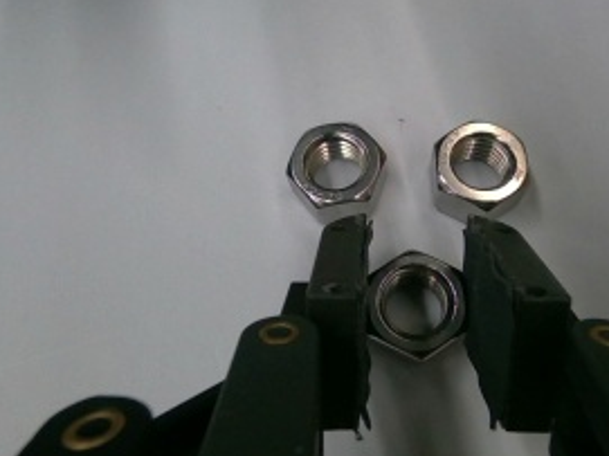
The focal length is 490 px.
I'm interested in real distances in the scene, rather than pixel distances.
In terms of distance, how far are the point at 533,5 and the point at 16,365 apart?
159 mm

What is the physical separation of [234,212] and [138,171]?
2.7 cm

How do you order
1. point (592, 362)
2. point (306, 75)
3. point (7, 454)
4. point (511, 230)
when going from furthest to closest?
point (306, 75)
point (7, 454)
point (511, 230)
point (592, 362)

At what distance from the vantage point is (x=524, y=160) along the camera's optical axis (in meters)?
0.103

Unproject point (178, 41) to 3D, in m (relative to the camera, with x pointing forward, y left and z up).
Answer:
(0.140, 0.035, 0.052)

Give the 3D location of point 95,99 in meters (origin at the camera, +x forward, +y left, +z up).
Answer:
(0.136, 0.055, 0.034)

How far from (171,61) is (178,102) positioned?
0.045 ft

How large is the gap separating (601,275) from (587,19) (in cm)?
7.6

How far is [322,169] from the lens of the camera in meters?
0.118

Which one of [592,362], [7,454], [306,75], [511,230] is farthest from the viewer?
[306,75]

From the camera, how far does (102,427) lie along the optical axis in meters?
0.060

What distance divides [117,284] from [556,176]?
0.107 m

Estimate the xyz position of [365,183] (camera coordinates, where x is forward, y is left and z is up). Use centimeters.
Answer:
(10.5, -1.3, 1.0)

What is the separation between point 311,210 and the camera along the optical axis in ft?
0.371

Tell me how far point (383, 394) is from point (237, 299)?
0.125 ft

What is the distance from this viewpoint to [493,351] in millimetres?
73

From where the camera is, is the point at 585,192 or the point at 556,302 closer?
the point at 556,302

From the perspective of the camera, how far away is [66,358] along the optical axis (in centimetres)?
11.3

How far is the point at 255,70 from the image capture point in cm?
13.4

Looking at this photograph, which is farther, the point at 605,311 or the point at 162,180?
the point at 162,180

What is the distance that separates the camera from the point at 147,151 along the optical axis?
129 mm

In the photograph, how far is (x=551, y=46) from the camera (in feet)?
0.415

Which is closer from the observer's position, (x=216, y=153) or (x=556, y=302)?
(x=556, y=302)
